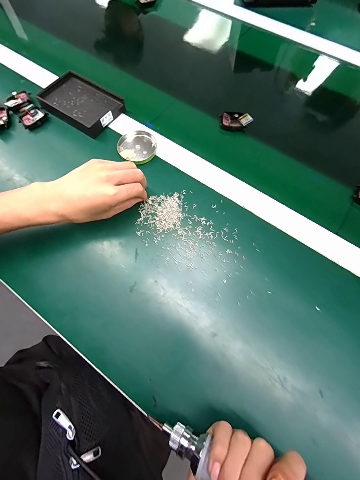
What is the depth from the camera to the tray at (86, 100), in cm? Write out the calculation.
Opposite edges: (49, 85), (112, 122)
Real size across the line of sight ≈ 13.5 cm
Size in pixels = √((112 - 49)² + (122 - 85)²) = 73 px
Focal length ≈ 220 px
Depth = focal length · real size / size in pixels = 220 · 13.5 / 73 = 40.7 cm
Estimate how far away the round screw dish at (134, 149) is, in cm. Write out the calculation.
Opposite edges: (116, 147), (156, 147)
Real size across the line of sight ≈ 7.0 cm
Size in pixels = 156 - 116 = 40 px
Depth = focal length · real size / size in pixels = 220 · 7.0 / 40 = 38.5 cm
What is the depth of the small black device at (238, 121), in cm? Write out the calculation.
Opposite edges: (220, 118), (253, 120)
Real size across the line of sight ≈ 6.2 cm
Size in pixels = √((253 - 220)² + (120 - 118)²) = 33 px
Depth = focal length · real size / size in pixels = 220 · 6.2 / 33 = 41.3 cm
